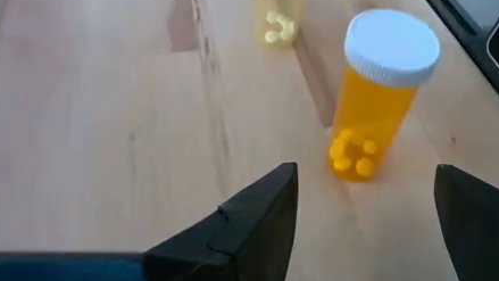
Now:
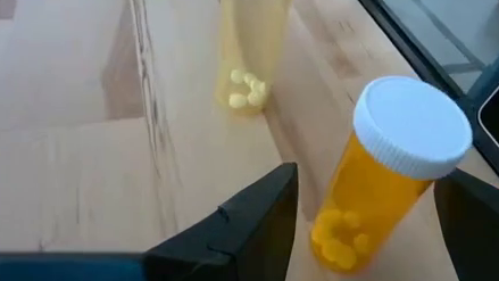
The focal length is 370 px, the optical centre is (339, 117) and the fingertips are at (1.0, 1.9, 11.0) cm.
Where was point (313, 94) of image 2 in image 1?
[337, 33]
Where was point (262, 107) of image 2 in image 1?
[292, 42]
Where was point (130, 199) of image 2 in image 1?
[189, 107]
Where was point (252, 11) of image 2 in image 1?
out of view
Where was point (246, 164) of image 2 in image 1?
[278, 86]
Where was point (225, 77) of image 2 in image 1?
[262, 18]
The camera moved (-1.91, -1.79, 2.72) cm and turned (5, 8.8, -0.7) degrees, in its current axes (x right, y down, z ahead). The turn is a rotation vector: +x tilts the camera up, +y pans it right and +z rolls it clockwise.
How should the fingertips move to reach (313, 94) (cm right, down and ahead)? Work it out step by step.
Match in image 1: (337, 33)
Lens distortion: small
With the camera's turn undone = (337, 33) rotated by (-5, -8.8, 0.7) degrees = (281, 65)
Parallax in x = 281 - 313 = -32 px
Pixels from centre = 281 - 339 = -58 px
Depth = (focal length * move right - pixels from centre * move ahead) / parallax = (370 * (-1.91) - (-58) * 2.72) / (-32) = (-706.7 - (-157.76)) / (-32) = -548.94 / (-32) = 17.2 cm
Right of the camera = (x - centre x) * depth / focal length = (313 - 339) * 17.2 / 370 = -1.2 cm
Down from the camera = (y - centre y) * depth / focal length = (94 - 117) * 17.2 / 370 = -1.1 cm
From the fingertips = (right, down, depth) - fingertips = (-1.2, -1.1, 17.2) - (1.0, 1.9, 11.0) = (-2.2, -3.0, 6.2) cm
Is that point where the fingertips would close? no
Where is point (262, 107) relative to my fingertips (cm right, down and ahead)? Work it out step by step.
Match in image 1: (292, 42)
Lens distortion: small
With the camera's turn undone = (292, 42) rotated by (-5, -8.8, 0.7) degrees = (234, 72)
Parallax in y = 72 - 107 = -35 px
Pixels from centre = 72 - 117 = -45 px
Depth = (focal length * move down - pixels from centre * move ahead) / parallax = (370 * (-1.79) - (-45) * 2.72) / (-35) = (-662.3 - (-122.4)) / (-35) = -539.9 / (-35) = 15.4 cm
Right of the camera = (x - centre x) * depth / focal length = (262 - 339) * 15.4 / 370 = -3.2 cm
Down from the camera = (y - centre y) * depth / focal length = (107 - 117) * 15.4 / 370 = -0.4 cm
From the fingertips = (right, down, depth) - fingertips = (-3.2, -0.4, 15.4) - (1.0, 1.9, 11.0) = (-4.2, -2.3, 4.4) cm
Is that point where the fingertips would close? no
